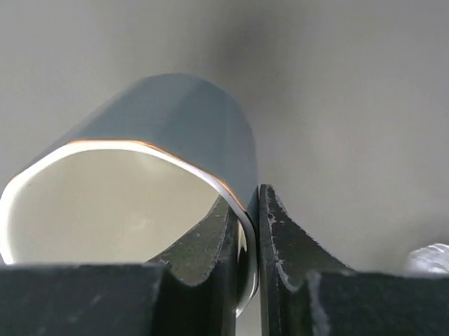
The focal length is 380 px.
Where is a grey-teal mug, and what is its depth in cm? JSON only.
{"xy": [128, 181], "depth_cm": 15.5}
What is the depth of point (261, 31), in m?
0.231
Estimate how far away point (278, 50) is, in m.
0.233
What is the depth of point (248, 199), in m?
0.120
